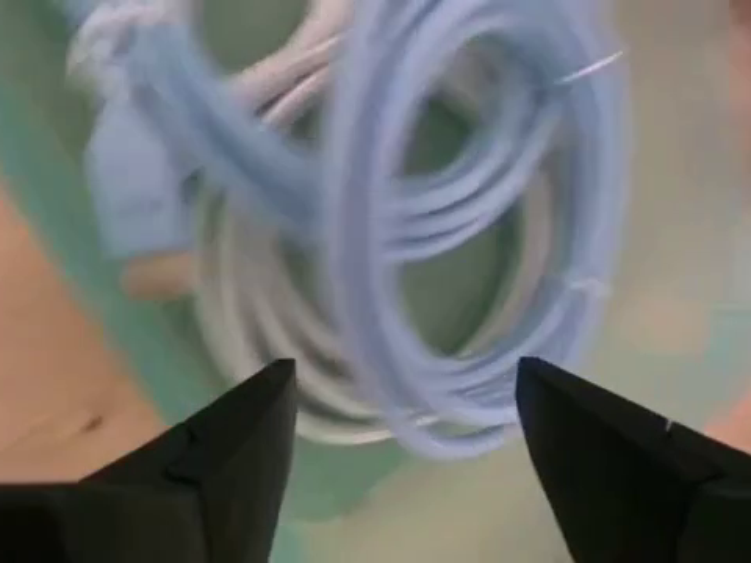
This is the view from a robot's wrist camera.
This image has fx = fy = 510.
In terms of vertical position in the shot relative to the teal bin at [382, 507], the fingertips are further up.
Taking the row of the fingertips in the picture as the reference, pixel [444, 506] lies below it.
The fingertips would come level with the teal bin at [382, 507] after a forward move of 61 millimeters.
